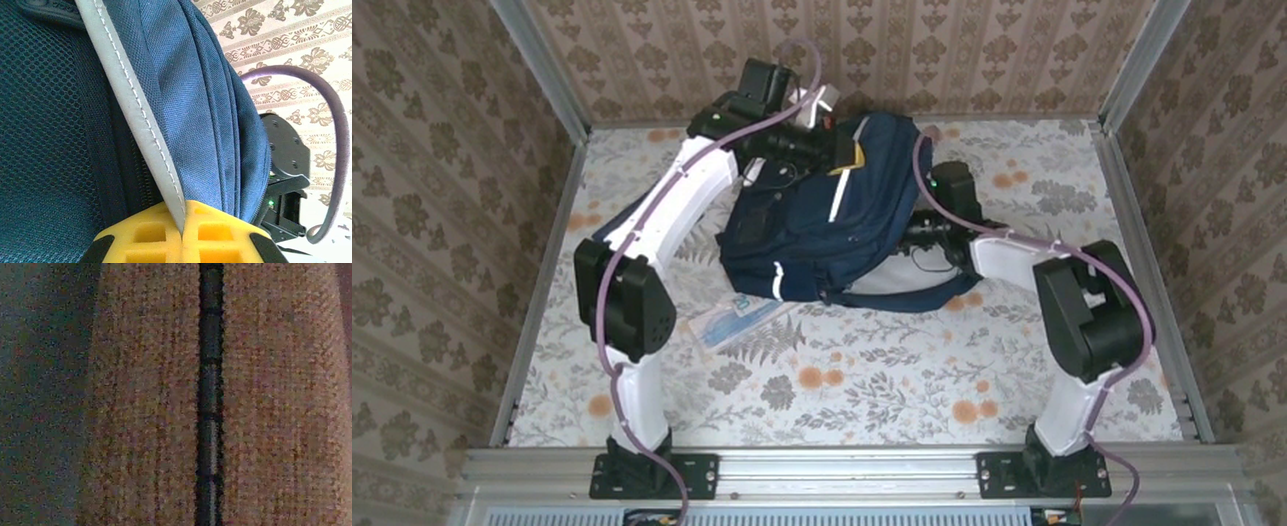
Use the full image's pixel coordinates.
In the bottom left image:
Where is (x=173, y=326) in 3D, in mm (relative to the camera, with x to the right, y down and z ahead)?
(0, -9, 65)

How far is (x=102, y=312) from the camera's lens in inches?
2.70

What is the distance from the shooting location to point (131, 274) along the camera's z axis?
68mm

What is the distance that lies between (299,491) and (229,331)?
23 millimetres

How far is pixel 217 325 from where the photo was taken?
65mm

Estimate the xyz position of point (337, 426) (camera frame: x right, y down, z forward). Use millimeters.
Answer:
(21, 4, 62)

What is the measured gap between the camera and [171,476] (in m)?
0.06

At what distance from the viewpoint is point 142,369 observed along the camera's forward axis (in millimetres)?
64

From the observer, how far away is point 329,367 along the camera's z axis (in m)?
0.06

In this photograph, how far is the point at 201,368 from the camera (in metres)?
0.06

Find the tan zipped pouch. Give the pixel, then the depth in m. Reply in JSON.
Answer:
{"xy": [264, 401], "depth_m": 0.062}

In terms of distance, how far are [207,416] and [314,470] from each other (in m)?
0.01

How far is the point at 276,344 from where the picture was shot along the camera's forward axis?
0.210 ft
